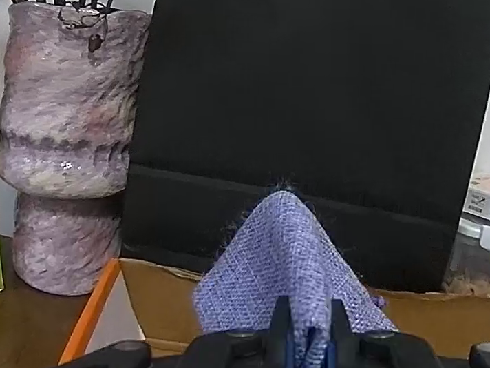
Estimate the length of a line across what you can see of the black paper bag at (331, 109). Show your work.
Real size ≈ 24.8 cm
Edge pixels: (142, 75), (478, 137)
Size in the image = √((478 - 142)² + (137 - 75)²) = 342 px
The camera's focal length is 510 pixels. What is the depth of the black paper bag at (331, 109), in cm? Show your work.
Depth = focal length · real size / size in the image = 510 · 24.8 / 342 = 37.0 cm
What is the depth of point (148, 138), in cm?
36.4
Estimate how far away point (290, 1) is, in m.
0.344
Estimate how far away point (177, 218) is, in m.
0.377
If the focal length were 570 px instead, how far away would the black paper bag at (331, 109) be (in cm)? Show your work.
Depth = focal length · real size / size in the image = 570 · 24.8 / 342 = 41.3 cm
